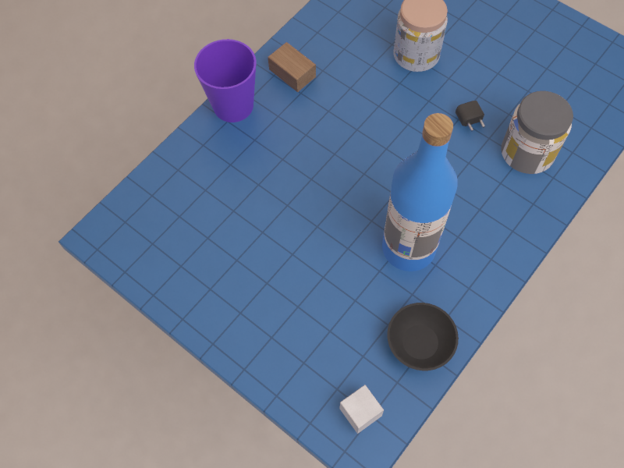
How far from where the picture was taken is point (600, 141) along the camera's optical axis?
109.0 centimetres

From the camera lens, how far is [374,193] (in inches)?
41.68

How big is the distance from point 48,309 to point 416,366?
3.822 feet

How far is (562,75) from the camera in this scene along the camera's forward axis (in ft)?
3.754

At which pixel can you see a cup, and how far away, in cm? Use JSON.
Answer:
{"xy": [226, 72], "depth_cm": 110.8}

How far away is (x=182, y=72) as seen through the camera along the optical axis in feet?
6.867

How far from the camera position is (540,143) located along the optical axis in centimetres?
99.0

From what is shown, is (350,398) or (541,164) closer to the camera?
(350,398)

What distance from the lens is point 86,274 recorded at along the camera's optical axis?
5.987 feet

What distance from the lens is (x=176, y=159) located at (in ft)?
3.579

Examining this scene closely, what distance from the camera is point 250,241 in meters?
1.029

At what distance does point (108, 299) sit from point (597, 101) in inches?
48.01

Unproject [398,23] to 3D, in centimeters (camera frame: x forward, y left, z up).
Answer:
(108.6, -13.0, 31.6)

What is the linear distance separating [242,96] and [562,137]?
17.85 inches

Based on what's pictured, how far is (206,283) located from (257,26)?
1.347 meters

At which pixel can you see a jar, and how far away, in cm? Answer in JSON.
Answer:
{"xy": [420, 33], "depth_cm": 107.2}

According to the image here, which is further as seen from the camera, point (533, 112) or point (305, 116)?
point (305, 116)

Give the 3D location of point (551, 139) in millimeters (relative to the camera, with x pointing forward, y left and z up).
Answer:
(985, -326, 129)

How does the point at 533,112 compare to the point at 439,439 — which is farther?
the point at 439,439
